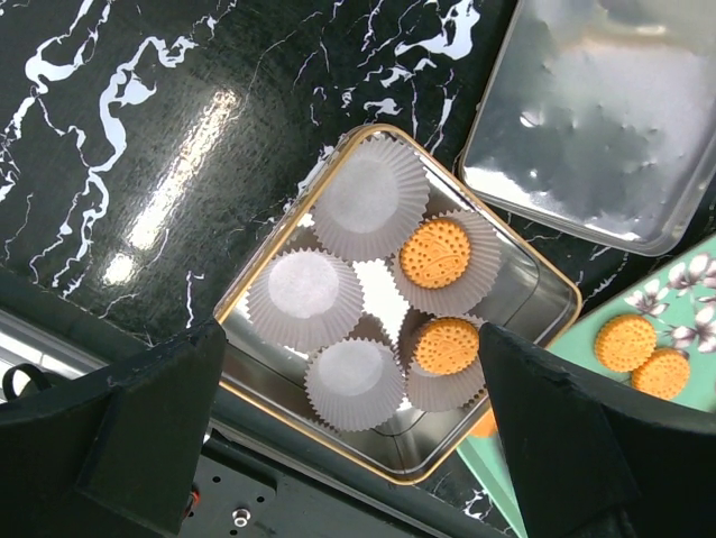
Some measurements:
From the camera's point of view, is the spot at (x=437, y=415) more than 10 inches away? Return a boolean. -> true
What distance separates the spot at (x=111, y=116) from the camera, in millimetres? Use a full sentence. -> The range from the camera to the spot at (x=111, y=116) is 261 millimetres.
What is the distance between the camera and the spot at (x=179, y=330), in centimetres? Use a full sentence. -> From the lens, the spot at (x=179, y=330) is about 30.8 centimetres away.
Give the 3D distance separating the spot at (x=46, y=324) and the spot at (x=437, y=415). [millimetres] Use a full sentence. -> The distance separating the spot at (x=46, y=324) and the spot at (x=437, y=415) is roughly 296 millimetres.
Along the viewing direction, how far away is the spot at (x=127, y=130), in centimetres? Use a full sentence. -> The distance between the lens and the spot at (x=127, y=130) is 26.5 centimetres.
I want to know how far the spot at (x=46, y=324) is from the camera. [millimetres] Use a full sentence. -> In camera coordinates, the spot at (x=46, y=324) has a depth of 312 millimetres.
